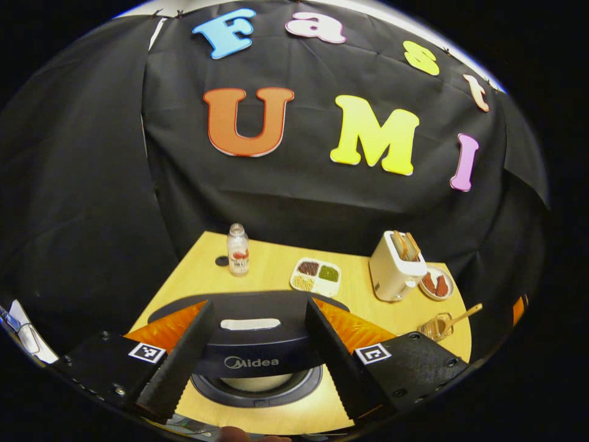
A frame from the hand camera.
Need to know the nearer one: the surface at (154, 166) or the white toaster at pixel (396, 264). white toaster at pixel (396, 264)
At what distance from the camera does the small bottle at pixel (238, 250) appear? Give it in mm. A rough figure will do. Leave out the unit. 484
Please report the distance between the lens and the divided tray at pixel (316, 277). Give it in mm. A rough figure will do. Leave out the unit. 568
